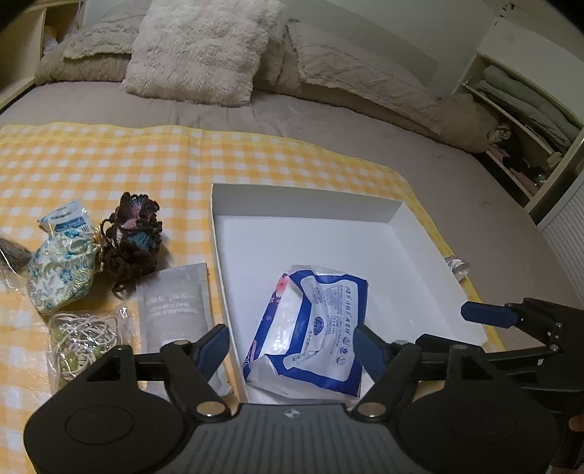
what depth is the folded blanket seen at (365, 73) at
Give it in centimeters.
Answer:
Roughly 76.7 cm.
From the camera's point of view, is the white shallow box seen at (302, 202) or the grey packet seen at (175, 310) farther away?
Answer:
The white shallow box.
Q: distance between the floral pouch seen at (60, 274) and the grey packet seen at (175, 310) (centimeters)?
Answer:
Roughly 11.6 cm.
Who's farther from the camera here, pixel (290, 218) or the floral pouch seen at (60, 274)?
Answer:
Pixel (290, 218).
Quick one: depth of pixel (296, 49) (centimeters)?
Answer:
Roughly 71.5 cm.
